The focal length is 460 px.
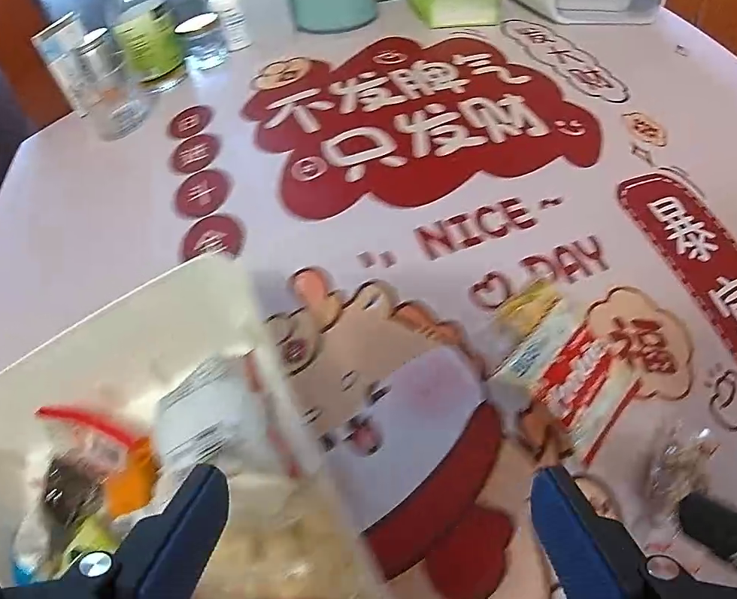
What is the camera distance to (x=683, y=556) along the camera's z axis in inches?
7.51

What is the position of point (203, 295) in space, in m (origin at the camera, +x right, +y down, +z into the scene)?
(-0.089, -0.004, 0.240)

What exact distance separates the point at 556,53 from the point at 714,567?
543mm

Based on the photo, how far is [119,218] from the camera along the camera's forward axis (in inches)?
14.97

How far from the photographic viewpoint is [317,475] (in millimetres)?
194

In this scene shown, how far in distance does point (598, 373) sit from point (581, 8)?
1.801 ft

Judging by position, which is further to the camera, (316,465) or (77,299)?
(77,299)

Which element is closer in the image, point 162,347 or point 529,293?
point 162,347

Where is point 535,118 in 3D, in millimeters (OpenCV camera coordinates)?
(156, -176, 398)

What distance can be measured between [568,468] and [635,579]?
0.19 m

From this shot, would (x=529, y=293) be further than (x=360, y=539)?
Yes

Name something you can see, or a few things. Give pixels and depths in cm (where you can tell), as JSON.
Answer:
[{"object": "small clear packet", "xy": [682, 462]}, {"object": "white tub", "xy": [92, 323], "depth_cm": 21.5}]

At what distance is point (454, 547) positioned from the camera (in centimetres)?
21.5

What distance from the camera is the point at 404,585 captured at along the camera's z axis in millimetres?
207

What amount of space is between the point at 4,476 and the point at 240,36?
55.2cm

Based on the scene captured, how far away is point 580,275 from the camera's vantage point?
0.30m

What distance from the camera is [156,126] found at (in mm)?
459

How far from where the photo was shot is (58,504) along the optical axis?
219 mm
